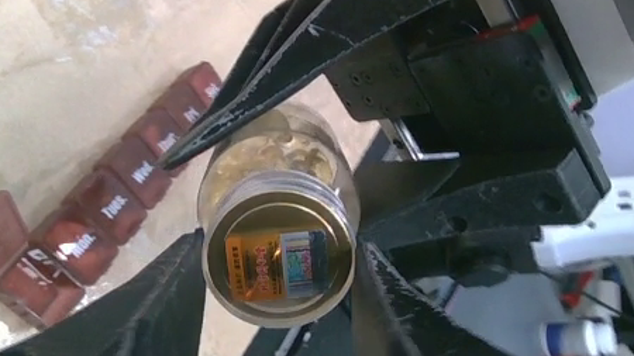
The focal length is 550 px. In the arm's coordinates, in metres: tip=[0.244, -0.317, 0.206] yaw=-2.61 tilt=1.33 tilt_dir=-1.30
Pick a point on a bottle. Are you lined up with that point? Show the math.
Bottle: pixel (278, 199)
Where the gripper would land if lowered vertically: (277, 248)
Gap right in the image ≈ -0.012 m
Gap up in the image ≈ 0.008 m
Image right, in the arm's axes = (cos(yaw), sin(yaw)) = (cos(-2.61), sin(-2.61)) = (-0.862, -0.507)
Image up, in the arm's axes = (-sin(yaw), cos(yaw)) = (0.507, -0.862)
Move = gap right × image right + gap up × image up = -0.012 × (-0.862, -0.507) + 0.008 × (0.507, -0.862) = (0.014, -0.001) m
New position = tip + move = (0.244, -0.317) + (0.014, -0.001) = (0.258, -0.318) m
Distance to move = √(0.014² + (-0.001)²) = 0.014 m
Lined up (within 0.02 m)? 0.014 < 0.02, so yes
